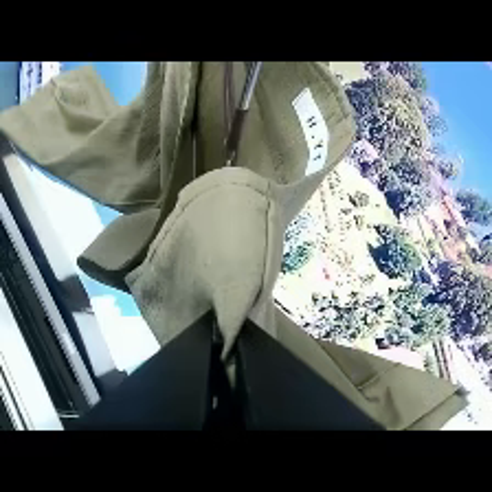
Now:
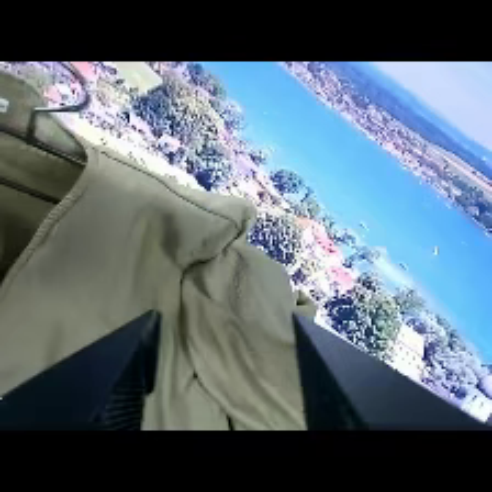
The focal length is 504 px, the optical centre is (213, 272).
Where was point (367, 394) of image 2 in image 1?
on the gripper
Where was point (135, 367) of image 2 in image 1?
on the gripper
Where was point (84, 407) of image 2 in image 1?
on the gripper
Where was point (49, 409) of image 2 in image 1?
on the gripper
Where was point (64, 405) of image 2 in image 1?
on the gripper
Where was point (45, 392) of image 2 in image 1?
on the gripper
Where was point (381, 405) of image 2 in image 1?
on the gripper
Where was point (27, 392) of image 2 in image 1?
on the gripper
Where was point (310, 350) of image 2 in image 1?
on the gripper
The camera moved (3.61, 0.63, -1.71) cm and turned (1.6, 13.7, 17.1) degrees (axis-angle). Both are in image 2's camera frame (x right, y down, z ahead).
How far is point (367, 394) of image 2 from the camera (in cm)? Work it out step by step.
Same point in image 1: it moves with the camera, so can't triangulate
Depth by eye ~ 10.7 cm
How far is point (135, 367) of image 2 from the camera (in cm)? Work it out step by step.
Same point in image 1: it moves with the camera, so can't triangulate
Depth by eye ~ 13.6 cm
